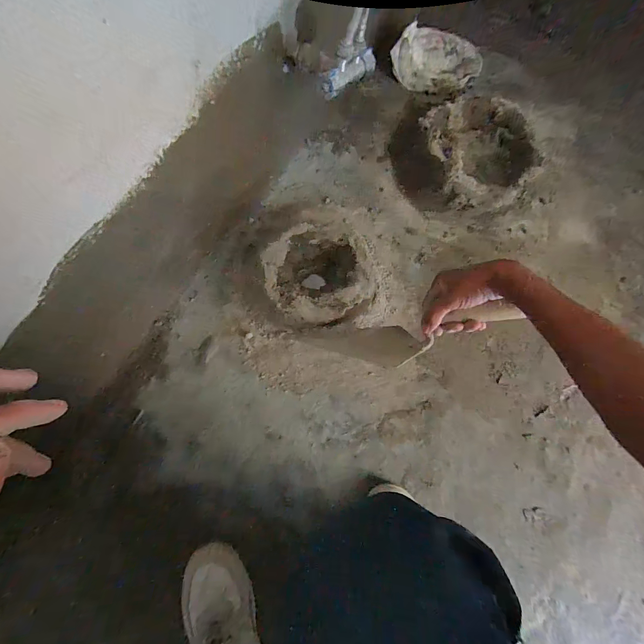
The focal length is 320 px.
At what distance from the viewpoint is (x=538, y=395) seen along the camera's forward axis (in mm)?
567

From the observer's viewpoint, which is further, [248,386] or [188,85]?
[248,386]

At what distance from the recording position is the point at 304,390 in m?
0.56

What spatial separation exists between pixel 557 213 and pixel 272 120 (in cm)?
65.5

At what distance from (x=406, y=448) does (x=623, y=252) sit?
60.9cm

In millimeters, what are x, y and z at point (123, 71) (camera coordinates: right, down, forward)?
(-189, -239, 307)

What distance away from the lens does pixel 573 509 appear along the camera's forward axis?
1.734 feet

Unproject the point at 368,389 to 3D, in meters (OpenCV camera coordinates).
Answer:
(0.081, 0.117, 0.555)

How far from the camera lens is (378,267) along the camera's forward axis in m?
0.61

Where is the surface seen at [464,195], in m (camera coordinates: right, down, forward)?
(0.260, -0.231, 0.586)

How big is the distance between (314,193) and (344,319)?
0.904 feet

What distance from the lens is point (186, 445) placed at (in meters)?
0.53

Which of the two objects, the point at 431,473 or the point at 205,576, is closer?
the point at 205,576

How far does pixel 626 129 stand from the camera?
2.115 ft

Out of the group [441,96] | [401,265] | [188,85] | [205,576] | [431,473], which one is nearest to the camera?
[188,85]

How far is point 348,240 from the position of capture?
550mm

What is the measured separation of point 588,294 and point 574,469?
0.37m

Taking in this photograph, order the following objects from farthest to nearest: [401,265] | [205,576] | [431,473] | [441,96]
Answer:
[441,96], [401,265], [431,473], [205,576]

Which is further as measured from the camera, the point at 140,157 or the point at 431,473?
the point at 431,473

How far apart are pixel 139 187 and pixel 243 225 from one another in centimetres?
22.0

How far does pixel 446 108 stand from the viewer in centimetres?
60.6

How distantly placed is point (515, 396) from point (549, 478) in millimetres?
138

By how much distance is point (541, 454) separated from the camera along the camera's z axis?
540 millimetres
